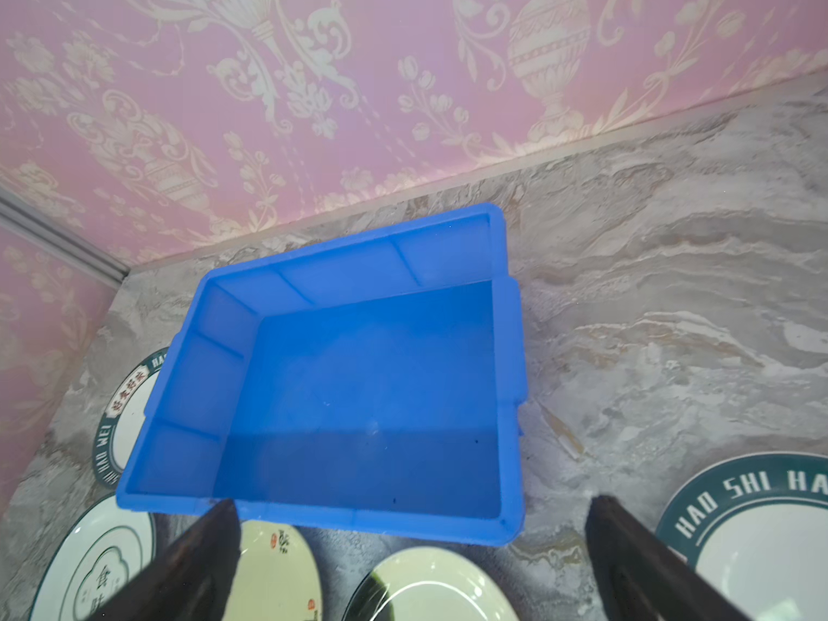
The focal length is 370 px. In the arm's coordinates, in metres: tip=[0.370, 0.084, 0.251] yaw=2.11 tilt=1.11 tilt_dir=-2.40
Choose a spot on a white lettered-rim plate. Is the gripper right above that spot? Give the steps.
White lettered-rim plate: at (804, 532)
Spot straight below the gripper: (506, 547)
Error right in the image ≈ 0.169 m
Error up in the image ≈ 0.006 m
Image right, in the arm's axes = (cos(yaw), sin(yaw)) = (cos(2.11), sin(2.11)) = (-0.513, 0.858)
Image up, in the arm's axes = (-sin(yaw), cos(yaw)) = (-0.858, -0.513)
Move = error right · image right + error up · image up = 0.169 · (-0.513, 0.858) + 0.006 · (-0.858, -0.513) = (-0.092, 0.142) m
Goal = tip + move = (0.370, 0.084) + (-0.092, 0.142) = (0.278, 0.226) m
Length of the move = √((-0.092)² + 0.142²) = 0.169 m
Lined up (within 0.02 m)? 0.169 ≥ 0.02, so no
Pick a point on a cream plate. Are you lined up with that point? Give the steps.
Cream plate: at (425, 596)
Spot straight below the gripper: (506, 547)
Error right in the image ≈ -0.084 m
Error up in the image ≈ -0.024 m
Image right, in the arm's axes = (cos(yaw), sin(yaw)) = (cos(2.11), sin(2.11)) = (-0.513, 0.858)
Image up, in the arm's axes = (-sin(yaw), cos(yaw)) = (-0.858, -0.513)
Move = error right · image right + error up · image up = -0.084 · (-0.513, 0.858) + (-0.024) · (-0.858, -0.513) = (0.064, -0.060) m
Goal = tip + move = (0.370, 0.084) + (0.064, -0.060) = (0.434, 0.024) m
Length of the move = √(0.064² + (-0.060)²) = 0.088 m
Lined up (within 0.02 m)? 0.088 ≥ 0.02, so no
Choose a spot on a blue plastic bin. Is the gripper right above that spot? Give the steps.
Blue plastic bin: at (341, 390)
Spot straight below the gripper: (506, 547)
Error right in the image ≈ -0.171 m
Error up in the image ≈ 0.147 m
Image right, in the arm's axes = (cos(yaw), sin(yaw)) = (cos(2.11), sin(2.11)) = (-0.513, 0.858)
Image up, in the arm's axes = (-sin(yaw), cos(yaw)) = (-0.858, -0.513)
Move = error right · image right + error up · image up = -0.171 · (-0.513, 0.858) + 0.147 · (-0.858, -0.513) = (-0.038, -0.222) m
Goal = tip + move = (0.370, 0.084) + (-0.038, -0.222) = (0.332, -0.138) m
Length of the move = √((-0.038)² + (-0.222)²) = 0.225 m
Lined up (within 0.02 m)? 0.225 ≥ 0.02, so no
